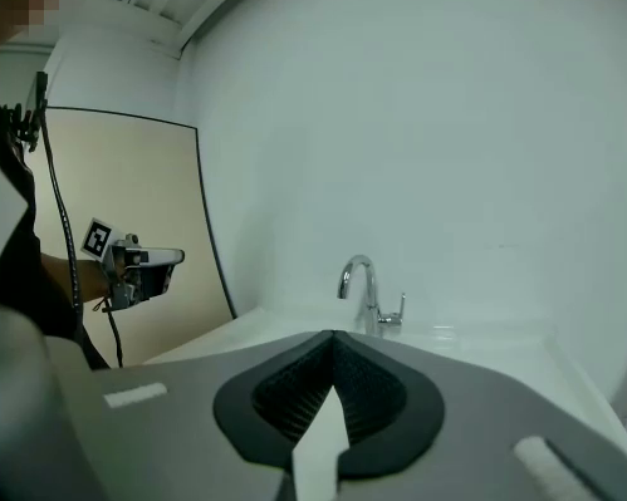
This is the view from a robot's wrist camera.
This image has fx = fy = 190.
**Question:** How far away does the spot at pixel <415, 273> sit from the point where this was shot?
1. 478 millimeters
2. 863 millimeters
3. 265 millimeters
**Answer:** 1

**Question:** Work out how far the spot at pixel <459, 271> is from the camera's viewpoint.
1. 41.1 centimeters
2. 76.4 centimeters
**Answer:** 1

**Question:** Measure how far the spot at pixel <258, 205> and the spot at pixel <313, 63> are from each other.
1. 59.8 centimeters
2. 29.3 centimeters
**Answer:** 1

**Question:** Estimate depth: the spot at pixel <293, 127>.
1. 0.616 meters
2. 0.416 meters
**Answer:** 1

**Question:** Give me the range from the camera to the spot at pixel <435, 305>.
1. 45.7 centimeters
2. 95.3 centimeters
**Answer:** 1

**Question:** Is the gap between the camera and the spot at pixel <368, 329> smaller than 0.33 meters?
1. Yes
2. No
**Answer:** 2

